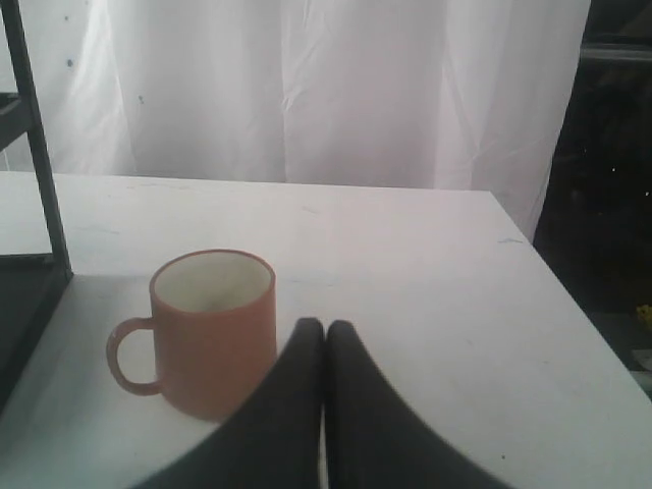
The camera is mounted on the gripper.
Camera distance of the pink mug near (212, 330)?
30.7 cm.

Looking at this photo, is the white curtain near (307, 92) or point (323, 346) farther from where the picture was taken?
The white curtain near (307, 92).

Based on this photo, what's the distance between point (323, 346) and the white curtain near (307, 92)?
70.4 cm.

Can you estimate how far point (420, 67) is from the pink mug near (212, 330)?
57.9 cm.

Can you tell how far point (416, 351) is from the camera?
41.6 cm.

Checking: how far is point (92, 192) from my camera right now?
67.7 cm.

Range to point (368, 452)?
6.7 cm.

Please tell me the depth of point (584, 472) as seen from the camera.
32.0 cm.

